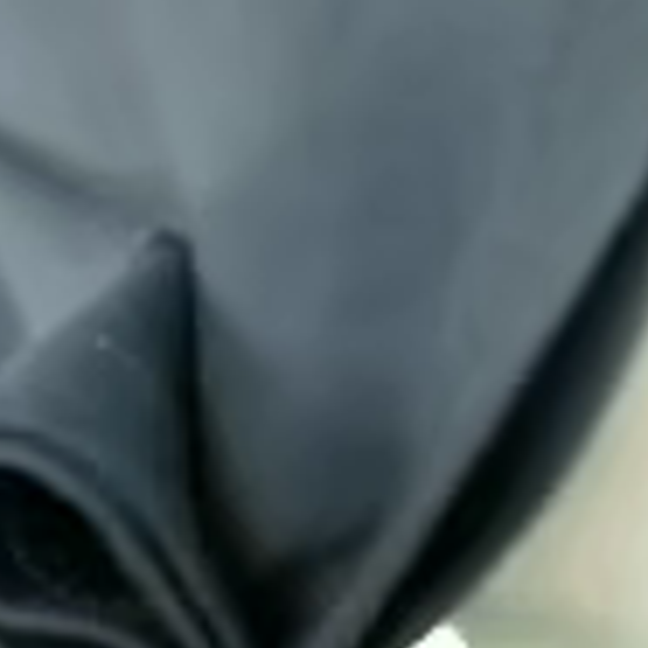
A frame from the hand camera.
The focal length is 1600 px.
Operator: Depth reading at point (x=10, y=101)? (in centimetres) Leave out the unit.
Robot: 24.9
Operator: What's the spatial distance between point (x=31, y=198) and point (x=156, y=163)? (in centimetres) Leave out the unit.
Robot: 2.7
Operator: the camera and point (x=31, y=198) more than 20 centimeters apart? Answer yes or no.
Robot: yes
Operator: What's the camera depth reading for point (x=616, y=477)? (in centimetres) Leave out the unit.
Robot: 23.2
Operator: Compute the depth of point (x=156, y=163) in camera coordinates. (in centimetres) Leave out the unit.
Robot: 23.8
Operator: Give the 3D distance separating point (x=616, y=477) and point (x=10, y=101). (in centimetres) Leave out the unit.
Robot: 10.9
